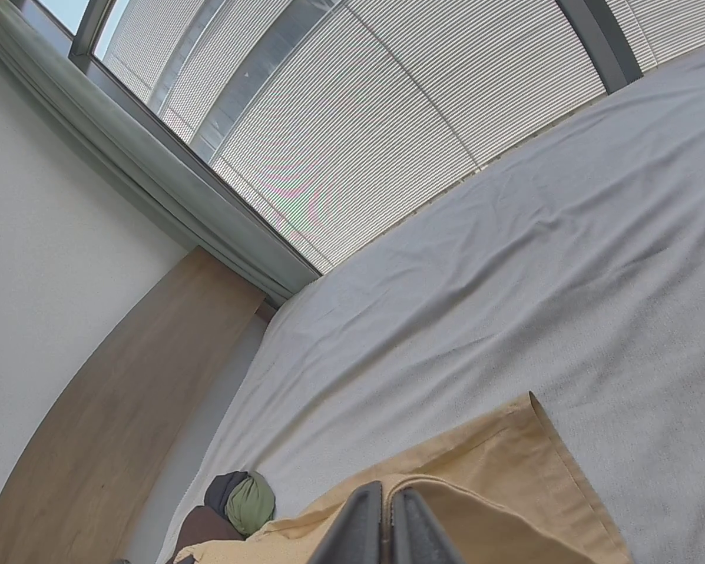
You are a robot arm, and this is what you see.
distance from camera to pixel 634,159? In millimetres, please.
384 millimetres
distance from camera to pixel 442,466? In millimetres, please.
269 millimetres
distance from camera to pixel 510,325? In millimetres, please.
357 millimetres
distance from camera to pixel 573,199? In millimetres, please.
442 millimetres
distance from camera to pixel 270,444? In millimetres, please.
579 millimetres
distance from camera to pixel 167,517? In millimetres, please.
704 millimetres
